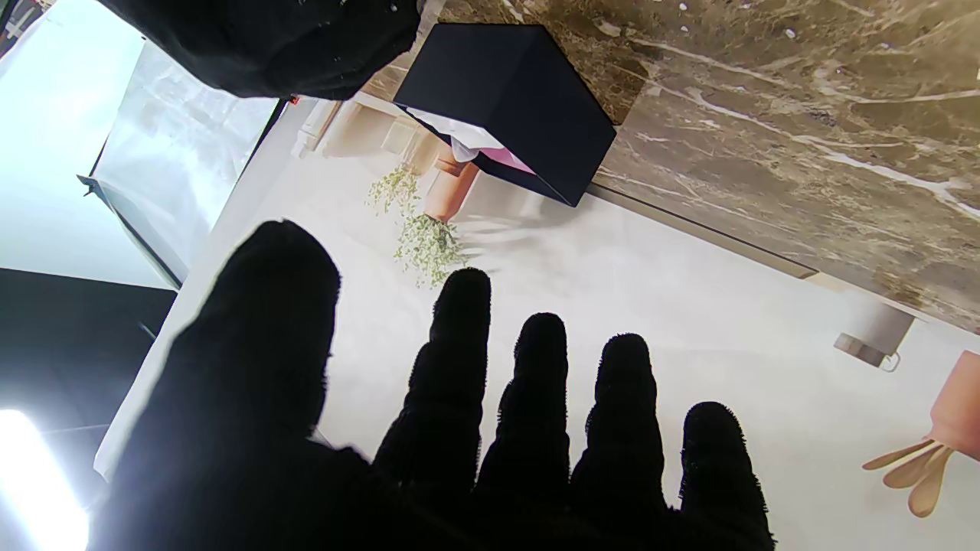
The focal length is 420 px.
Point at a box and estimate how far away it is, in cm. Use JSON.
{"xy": [508, 103], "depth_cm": 27.4}
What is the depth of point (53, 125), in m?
1.979
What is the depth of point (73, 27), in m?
1.718
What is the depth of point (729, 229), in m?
0.464
